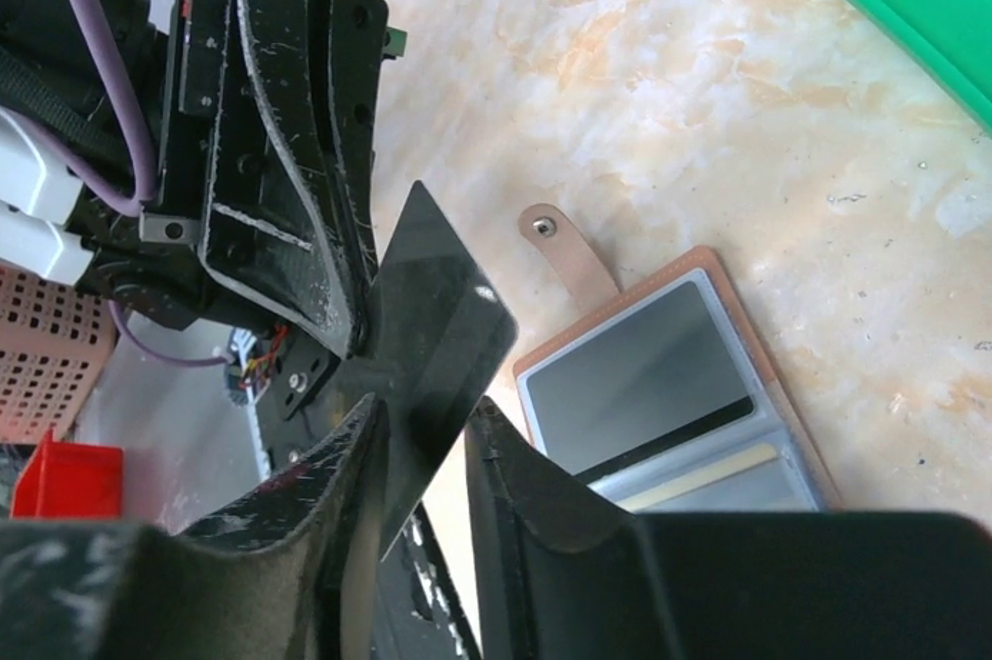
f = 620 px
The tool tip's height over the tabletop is 5 inches.
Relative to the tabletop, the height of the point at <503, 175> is 0 inches.
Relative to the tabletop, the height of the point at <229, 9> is 7 inches.
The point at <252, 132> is 6 inches above the tabletop.
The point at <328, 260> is 5 inches above the tabletop.
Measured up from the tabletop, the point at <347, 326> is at 5 inches.
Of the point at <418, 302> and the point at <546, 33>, the point at <418, 302> is higher.
